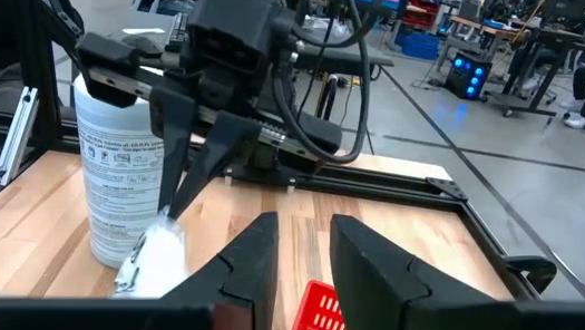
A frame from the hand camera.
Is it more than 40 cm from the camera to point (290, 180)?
yes
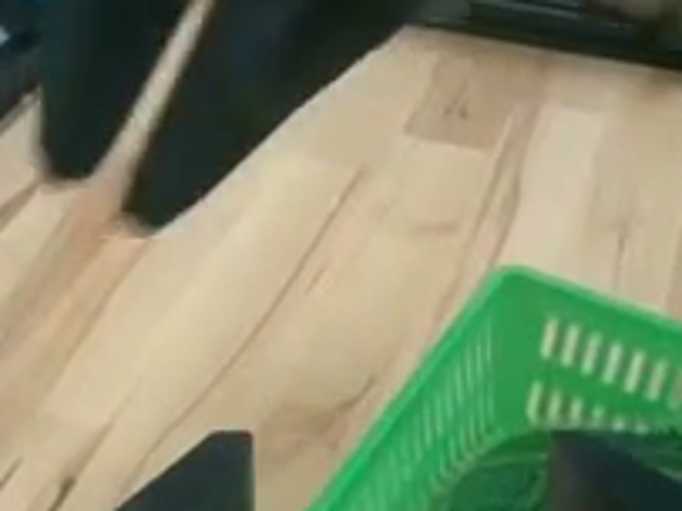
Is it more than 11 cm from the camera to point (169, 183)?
yes
